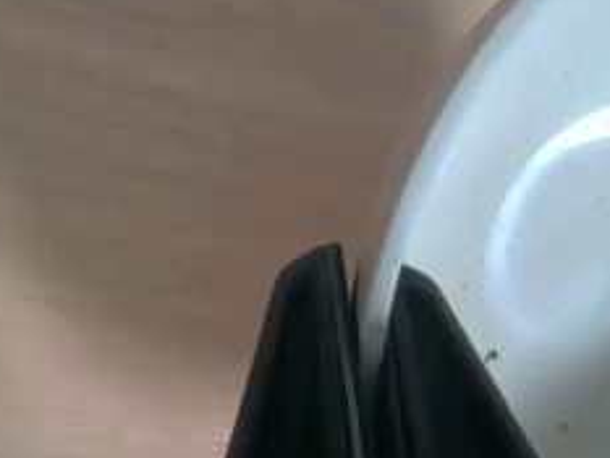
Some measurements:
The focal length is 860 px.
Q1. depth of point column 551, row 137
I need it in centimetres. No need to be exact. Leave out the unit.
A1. 15

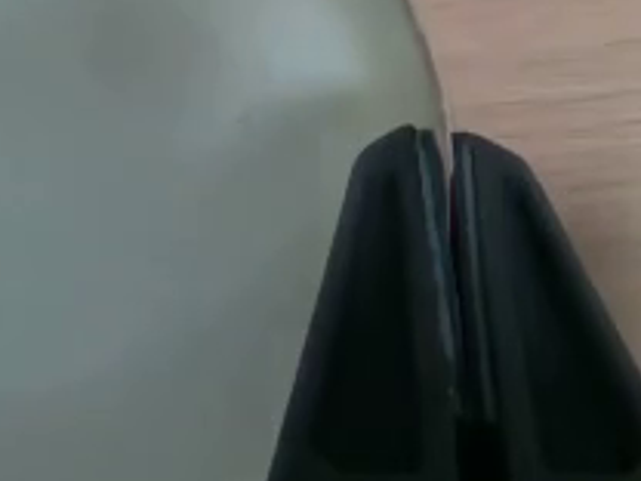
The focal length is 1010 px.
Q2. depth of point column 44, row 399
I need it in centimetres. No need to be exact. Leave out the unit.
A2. 17

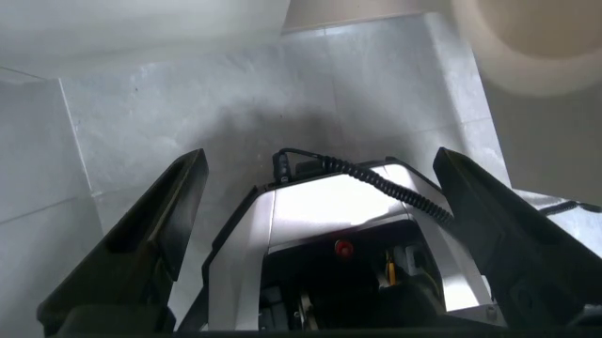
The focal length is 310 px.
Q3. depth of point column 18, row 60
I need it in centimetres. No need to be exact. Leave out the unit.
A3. 40

